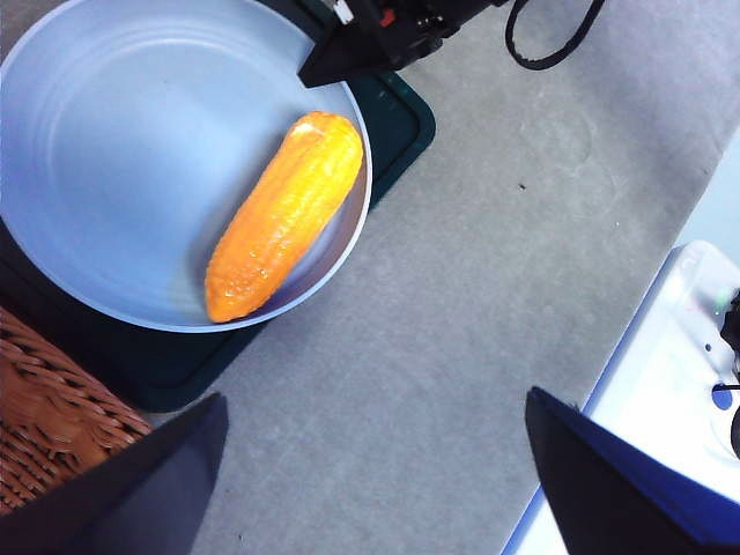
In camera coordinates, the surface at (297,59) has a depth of 34.7 cm.
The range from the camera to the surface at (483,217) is 38.3 cm.
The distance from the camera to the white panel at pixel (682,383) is 39.9 cm.
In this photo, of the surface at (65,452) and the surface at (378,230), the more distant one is the surface at (378,230).
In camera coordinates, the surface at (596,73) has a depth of 44.9 cm.
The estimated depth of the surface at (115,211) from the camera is 30.0 cm.
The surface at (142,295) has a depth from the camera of 28.5 cm.
